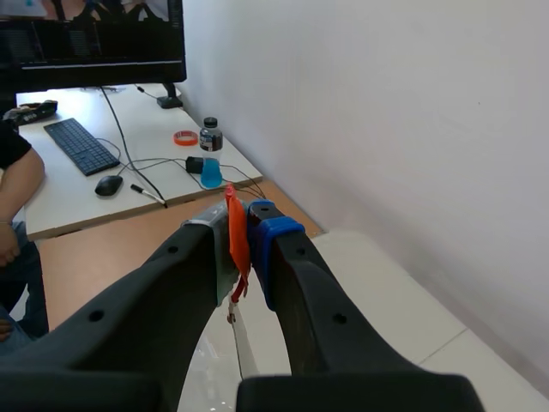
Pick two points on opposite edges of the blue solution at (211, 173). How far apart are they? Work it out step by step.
Actual size: about 9.3 cm
Edge pixels: (211, 159), (211, 188)
Size in the image = 188 - 159 = 29 px
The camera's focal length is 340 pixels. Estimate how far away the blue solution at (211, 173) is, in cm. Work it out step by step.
Distance = focal length * actual size / size in the image = 340 * 9.3 / 29 = 109.0 cm
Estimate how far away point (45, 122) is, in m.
1.28
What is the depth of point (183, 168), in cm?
113.9
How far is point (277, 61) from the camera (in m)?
0.97
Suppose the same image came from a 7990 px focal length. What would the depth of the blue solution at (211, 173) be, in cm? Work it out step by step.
Distance = focal length * actual size / size in the image = 7990 * 9.3 / 29 = 2562.3 cm
